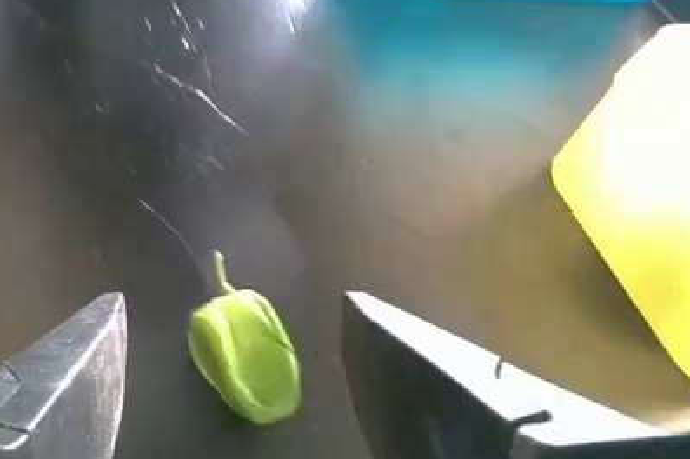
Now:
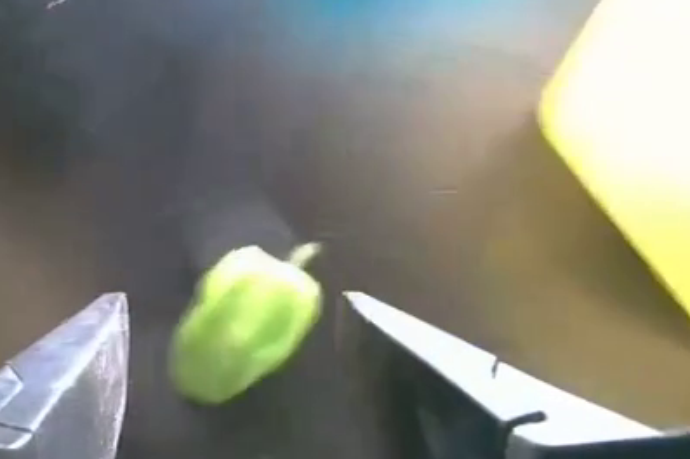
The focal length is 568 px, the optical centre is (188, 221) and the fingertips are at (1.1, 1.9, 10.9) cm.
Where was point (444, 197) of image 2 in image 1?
[451, 236]
